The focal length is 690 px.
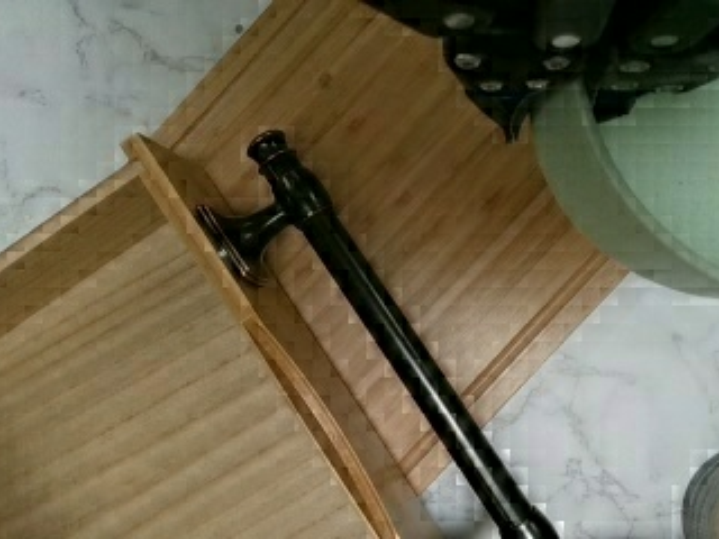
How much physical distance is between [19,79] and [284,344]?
31.0cm

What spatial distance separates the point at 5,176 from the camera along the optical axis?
1.708ft

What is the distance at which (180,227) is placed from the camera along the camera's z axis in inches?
14.71

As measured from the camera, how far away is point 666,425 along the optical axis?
0.449 meters

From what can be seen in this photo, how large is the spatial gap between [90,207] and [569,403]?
0.317 m

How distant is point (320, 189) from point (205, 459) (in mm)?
193

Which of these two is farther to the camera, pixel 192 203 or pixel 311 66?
pixel 311 66

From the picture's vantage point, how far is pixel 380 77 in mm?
468

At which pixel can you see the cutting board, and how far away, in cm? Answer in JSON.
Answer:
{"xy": [423, 169], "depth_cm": 46.0}

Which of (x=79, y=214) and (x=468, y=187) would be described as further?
(x=468, y=187)

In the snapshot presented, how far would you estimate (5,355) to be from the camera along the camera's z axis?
0.475 metres

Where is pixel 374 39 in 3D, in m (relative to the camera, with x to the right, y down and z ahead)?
(0.010, -0.156, 0.470)

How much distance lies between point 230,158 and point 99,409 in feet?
0.610

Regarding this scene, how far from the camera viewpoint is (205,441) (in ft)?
1.494

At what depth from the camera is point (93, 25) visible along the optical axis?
1.698 ft

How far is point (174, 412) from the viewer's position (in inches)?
18.08

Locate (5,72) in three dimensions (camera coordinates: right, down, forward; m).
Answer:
(-0.259, -0.144, 0.525)
